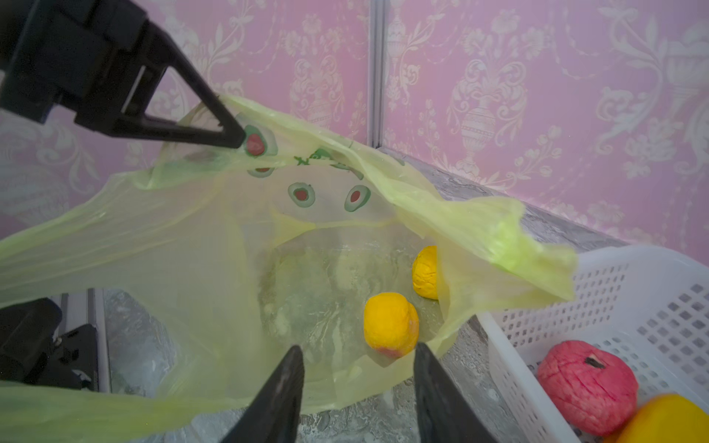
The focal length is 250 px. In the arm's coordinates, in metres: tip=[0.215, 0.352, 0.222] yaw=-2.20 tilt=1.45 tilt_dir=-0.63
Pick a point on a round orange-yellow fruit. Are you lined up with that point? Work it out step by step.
Round orange-yellow fruit: at (389, 324)
Where the gripper would land if lowered vertically: below the picture
Gap right in the picture ≈ 0.036 m
Gap up in the picture ≈ 0.113 m
Picture right, in the arm's axes = (cos(yaw), sin(yaw)) = (cos(-2.20), sin(-2.20)) = (-0.589, -0.808)
Picture up, in the arm's axes = (-sin(yaw), cos(yaw)) = (0.808, -0.589)
Move = gap right · picture right + gap up · picture up = 0.036 · (-0.589, -0.808) + 0.113 · (0.808, -0.589) = (0.070, -0.096) m
Goal = tip + move = (0.215, 0.352) + (0.070, -0.096) = (0.285, 0.256) m
Length of the move = √(0.070² + (-0.096)²) = 0.119 m
Lined up (within 0.02 m)? 0.119 ≥ 0.02, so no
